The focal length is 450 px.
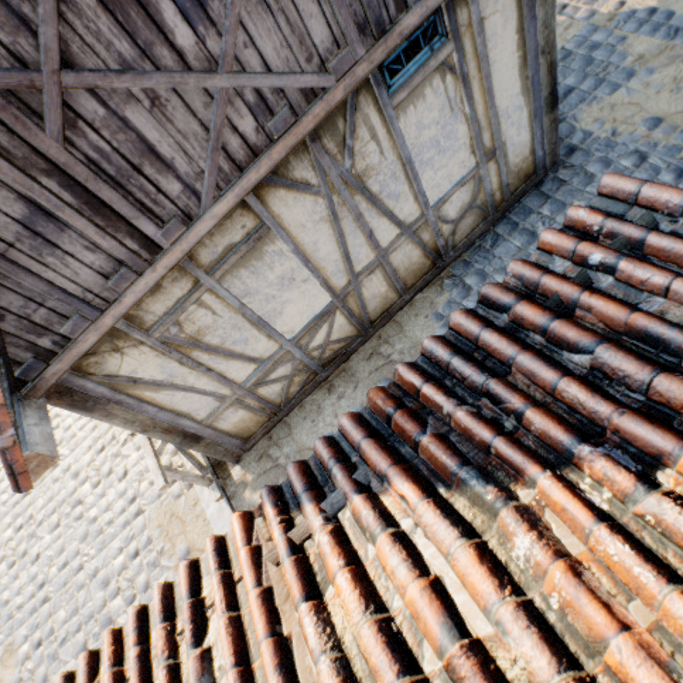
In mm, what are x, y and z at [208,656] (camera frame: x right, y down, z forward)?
(-567, 1343, 1855)

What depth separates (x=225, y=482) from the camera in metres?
6.07

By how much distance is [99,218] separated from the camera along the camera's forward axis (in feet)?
9.98

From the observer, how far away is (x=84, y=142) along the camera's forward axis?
8.98ft

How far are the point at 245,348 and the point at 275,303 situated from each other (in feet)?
2.03

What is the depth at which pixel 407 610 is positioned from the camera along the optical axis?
5.08 ft

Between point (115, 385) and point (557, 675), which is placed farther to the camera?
point (115, 385)

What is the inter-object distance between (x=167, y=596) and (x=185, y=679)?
1.42ft

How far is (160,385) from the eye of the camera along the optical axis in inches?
179

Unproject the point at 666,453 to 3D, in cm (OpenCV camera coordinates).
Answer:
(95, 33, 134)

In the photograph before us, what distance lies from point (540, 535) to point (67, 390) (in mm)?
4011

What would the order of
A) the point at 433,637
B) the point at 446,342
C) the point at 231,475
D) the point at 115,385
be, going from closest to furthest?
the point at 433,637 < the point at 446,342 < the point at 115,385 < the point at 231,475

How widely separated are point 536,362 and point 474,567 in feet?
2.61

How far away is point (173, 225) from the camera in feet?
10.8

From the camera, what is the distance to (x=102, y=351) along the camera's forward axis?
3.96 metres

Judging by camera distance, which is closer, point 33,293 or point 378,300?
point 33,293

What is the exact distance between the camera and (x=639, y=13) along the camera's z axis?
6.47m

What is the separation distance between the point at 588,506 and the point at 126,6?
3.18 m

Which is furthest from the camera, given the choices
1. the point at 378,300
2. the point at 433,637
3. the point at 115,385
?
the point at 378,300

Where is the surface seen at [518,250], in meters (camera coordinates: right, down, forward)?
(2.18, -1.11, 5.71)

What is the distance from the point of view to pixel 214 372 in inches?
191

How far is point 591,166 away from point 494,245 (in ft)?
4.89
